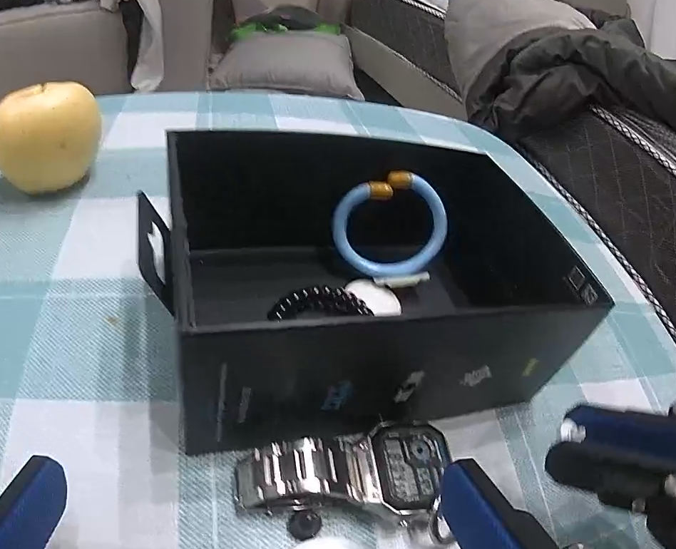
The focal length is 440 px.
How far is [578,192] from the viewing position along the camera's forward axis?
0.710m

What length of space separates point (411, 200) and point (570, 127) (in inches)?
25.23

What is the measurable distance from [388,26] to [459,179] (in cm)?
132.2

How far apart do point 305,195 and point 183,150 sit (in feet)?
0.217

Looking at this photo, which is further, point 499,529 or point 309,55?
point 309,55

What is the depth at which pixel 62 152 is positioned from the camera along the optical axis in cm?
21.5

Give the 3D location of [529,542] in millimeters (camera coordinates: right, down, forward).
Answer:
(42, 51, 71)

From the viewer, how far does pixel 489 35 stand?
770 millimetres

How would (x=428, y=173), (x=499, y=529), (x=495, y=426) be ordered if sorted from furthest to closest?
(x=428, y=173)
(x=495, y=426)
(x=499, y=529)

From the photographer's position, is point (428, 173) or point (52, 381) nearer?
point (52, 381)

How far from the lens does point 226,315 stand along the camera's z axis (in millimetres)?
197

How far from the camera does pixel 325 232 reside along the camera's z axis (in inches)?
9.57

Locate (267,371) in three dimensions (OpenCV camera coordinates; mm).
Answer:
(-19, 27, 119)

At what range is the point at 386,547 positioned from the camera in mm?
137

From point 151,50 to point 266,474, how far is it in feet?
3.934

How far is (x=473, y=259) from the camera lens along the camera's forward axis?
0.250 m

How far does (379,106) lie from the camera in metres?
0.480

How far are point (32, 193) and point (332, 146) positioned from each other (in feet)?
0.630

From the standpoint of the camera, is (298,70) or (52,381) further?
(298,70)

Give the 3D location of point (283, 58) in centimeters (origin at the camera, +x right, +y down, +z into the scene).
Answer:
(-14.3, -70.1, 129.2)

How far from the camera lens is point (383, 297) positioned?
0.228 m

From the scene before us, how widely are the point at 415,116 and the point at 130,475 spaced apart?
18.38 inches

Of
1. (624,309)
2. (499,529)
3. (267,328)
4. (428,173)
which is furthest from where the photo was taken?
(624,309)
